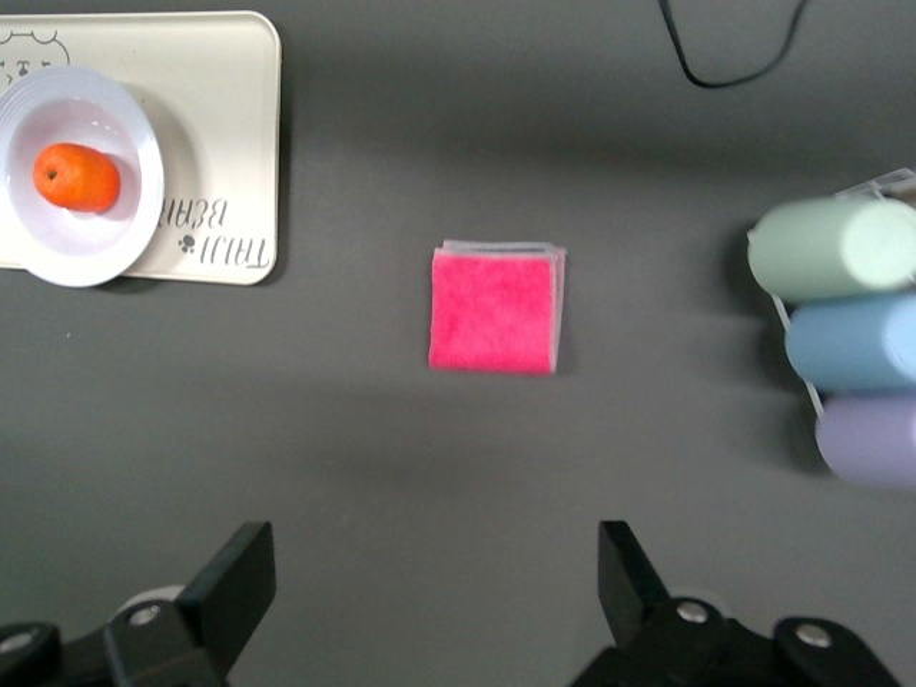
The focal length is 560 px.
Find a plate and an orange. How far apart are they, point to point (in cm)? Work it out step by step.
Plate: at (36, 242), depth ≈ 58.8 cm
Orange: at (76, 178), depth ≈ 54.0 cm
Offset in the image plane ≈ 9.4 cm
Depth offset = 58.8 − 54.0 = 4.8 cm
Total distance = √(offset in the image plane² + depth offset²) = √(9.4² + 4.8²) = 10.6 cm
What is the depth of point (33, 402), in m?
0.644
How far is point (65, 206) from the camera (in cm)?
55.5
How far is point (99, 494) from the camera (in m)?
0.640
